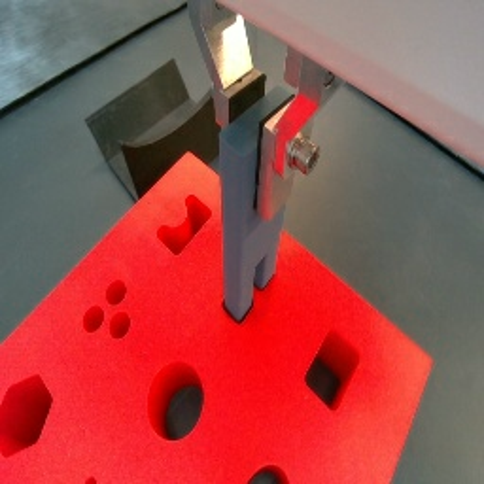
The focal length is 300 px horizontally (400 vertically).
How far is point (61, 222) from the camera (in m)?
0.302
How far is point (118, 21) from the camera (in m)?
0.429
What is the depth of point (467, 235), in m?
0.292
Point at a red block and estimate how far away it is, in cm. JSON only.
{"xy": [89, 379], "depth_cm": 18.9}
